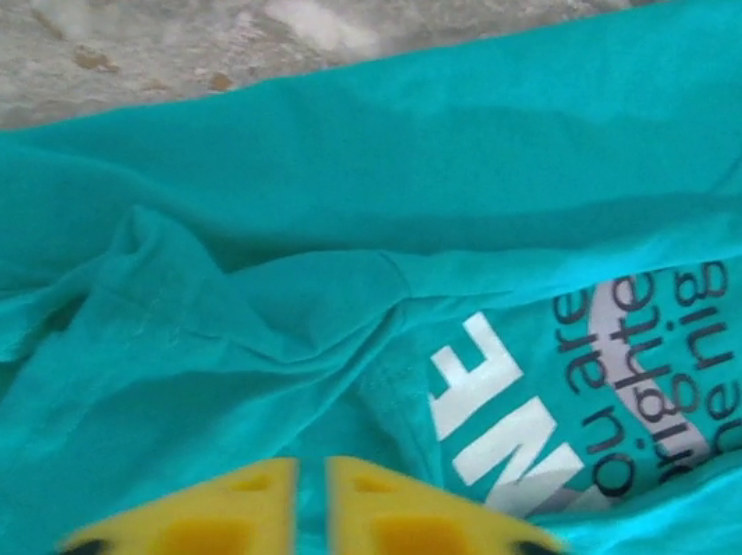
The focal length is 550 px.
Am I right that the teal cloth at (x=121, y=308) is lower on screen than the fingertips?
no

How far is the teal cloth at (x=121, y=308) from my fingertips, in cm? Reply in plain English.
roughly 6.1cm

